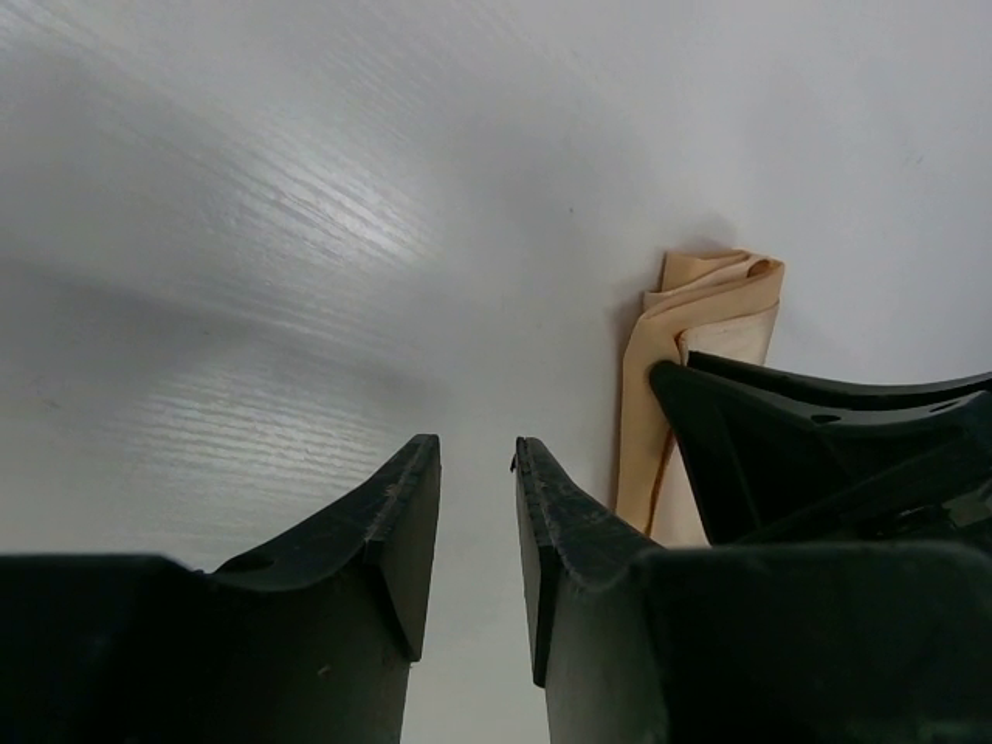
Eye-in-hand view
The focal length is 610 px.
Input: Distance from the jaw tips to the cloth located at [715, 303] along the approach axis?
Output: Approximately 10.4cm.
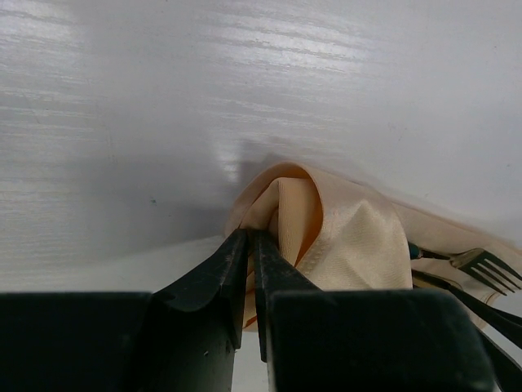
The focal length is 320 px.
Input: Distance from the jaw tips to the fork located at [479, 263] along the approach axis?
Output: Approximately 2.2cm.
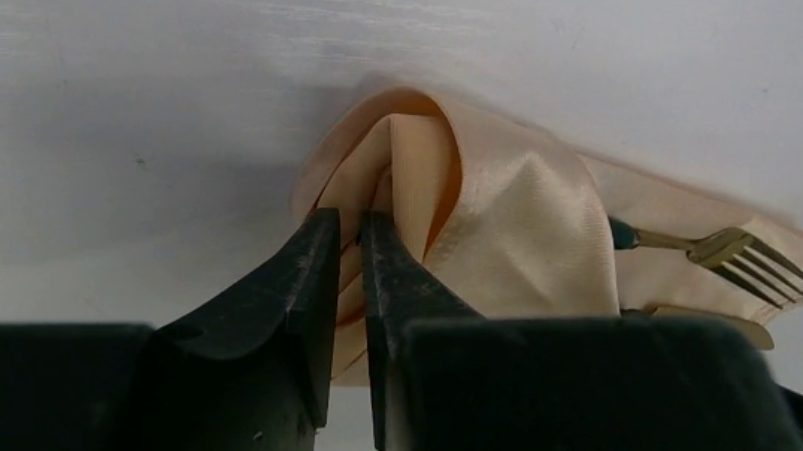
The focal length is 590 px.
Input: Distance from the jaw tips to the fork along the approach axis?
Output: Approximately 3.7cm.
